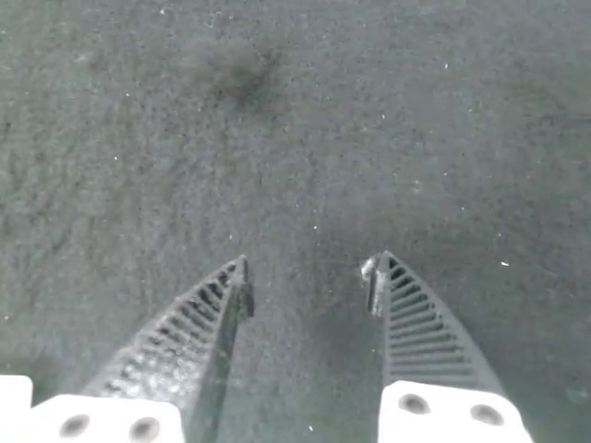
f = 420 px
How far from the surface at (261, 240) is the surface at (525, 50)?
(A) 34.6 cm (B) 21.0 cm (C) 12.7 cm
(C) 12.7 cm

Find the depth of the surface at (342, 296).
(A) 27.7 cm (B) 8.2 cm (C) 51.1 cm (D) 15.1 cm
(D) 15.1 cm

Tell me how far into the scene the surface at (265, 170) sits, measured from the camera.
(A) 29.1 cm (B) 16.3 cm
(B) 16.3 cm

Estimate the distance between the camera and the surface at (261, 240).
(A) 27.4 cm (B) 82.5 cm (C) 15.8 cm (D) 47.5 cm
(C) 15.8 cm

Check which of the surface at (525, 50) and the surface at (587, 334) is farther from the camera.
(A) the surface at (525, 50) (B) the surface at (587, 334)
(A) the surface at (525, 50)

The surface at (265, 170) is how far from the surface at (587, 334)?
(A) 32.0 cm (B) 12.6 cm (C) 7.9 cm (D) 20.1 cm
(B) 12.6 cm

